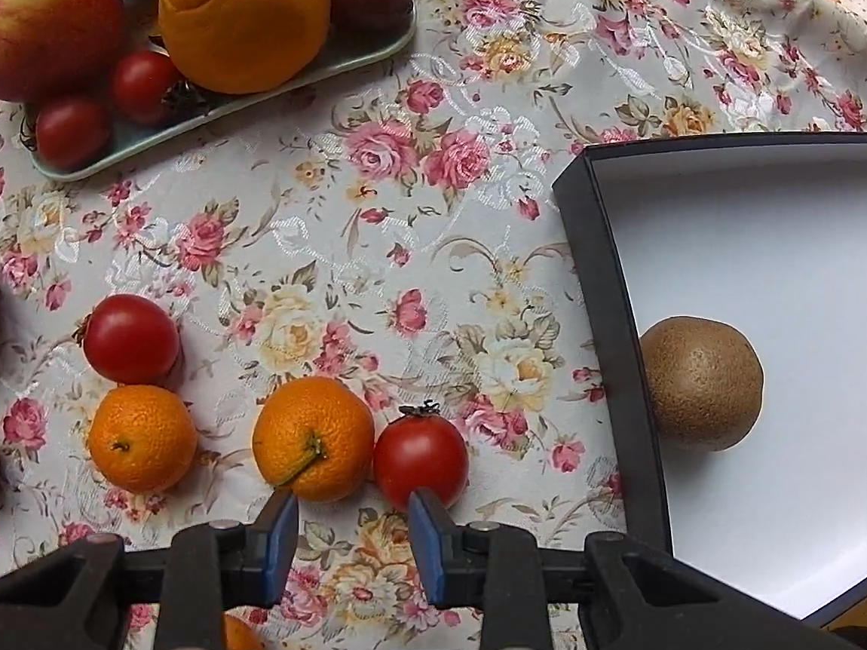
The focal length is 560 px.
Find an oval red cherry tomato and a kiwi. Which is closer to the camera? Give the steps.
Oval red cherry tomato: at (418, 449), depth ≈ 18.1 cm
Kiwi: at (703, 371), depth ≈ 16.1 cm
Depths: 16.1 < 18.1
Answer: kiwi
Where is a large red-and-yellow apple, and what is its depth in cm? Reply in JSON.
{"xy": [46, 27], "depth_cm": 16.1}
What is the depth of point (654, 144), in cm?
16.9
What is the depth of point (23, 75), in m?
0.171
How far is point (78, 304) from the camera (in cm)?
21.3
